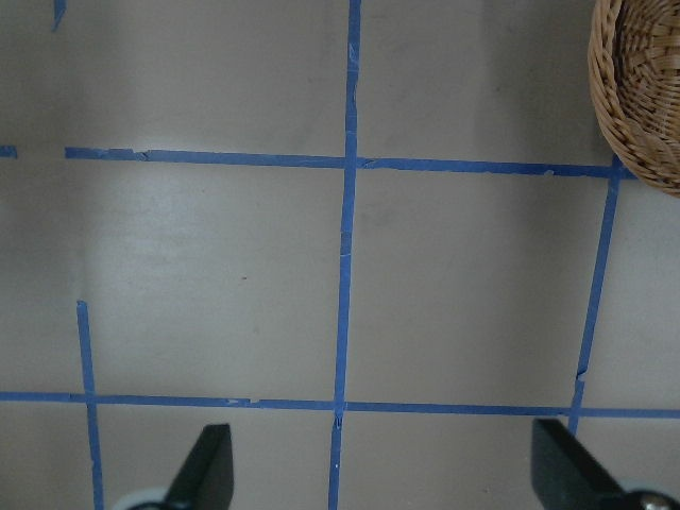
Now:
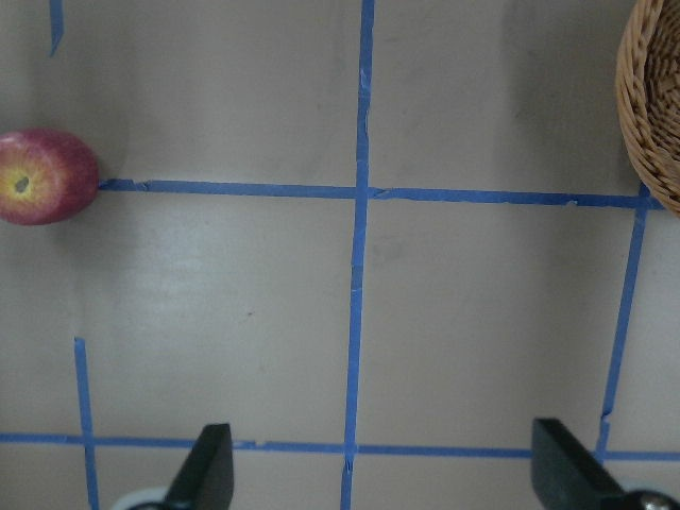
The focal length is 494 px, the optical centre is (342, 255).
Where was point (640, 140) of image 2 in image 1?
[609, 110]
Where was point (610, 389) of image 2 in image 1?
[584, 350]
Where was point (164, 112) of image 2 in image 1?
[162, 84]
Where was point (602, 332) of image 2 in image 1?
[577, 295]
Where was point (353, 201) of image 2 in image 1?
[342, 170]
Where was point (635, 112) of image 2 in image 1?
[605, 83]
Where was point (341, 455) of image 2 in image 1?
[331, 412]
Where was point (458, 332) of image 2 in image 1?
[441, 295]
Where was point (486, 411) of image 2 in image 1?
[467, 371]
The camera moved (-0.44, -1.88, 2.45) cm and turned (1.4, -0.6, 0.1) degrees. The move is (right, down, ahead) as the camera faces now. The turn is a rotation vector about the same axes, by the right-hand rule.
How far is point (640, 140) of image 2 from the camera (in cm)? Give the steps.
Match in image 1: (609, 110)
Lens distortion: small
Corrected for the turn = (609, 110) rotated by (-1.4, 0.6, -0.1) degrees = (614, 122)
Disparity in x = 614 - 640 = -26 px
Pixels from centre = 614 - 342 = 272 px
Depth = (focal length * move right - pixels from centre * move ahead) / disparity = (494 * (-0.44) - 272 * 2.45) / (-26) = (-217.36 - 666.4) / (-26) = -883.76 / (-26) = 34.0 cm
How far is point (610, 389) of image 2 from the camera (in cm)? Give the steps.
Match in image 1: (584, 350)
Lens distortion: small
Corrected for the turn = (584, 350) rotated by (-1.4, 0.6, -0.1) degrees = (592, 363)
Disparity in y = 363 - 389 = -26 px
Pixels from centre = 363 - 255 = 108 px
Depth = (focal length * move down - pixels from centre * move ahead) / disparity = (494 * (-1.88) - 108 * 2.45) / (-26) = (-928.72 - 264.6) / (-26) = -1193.32 / (-26) = 45.9 cm
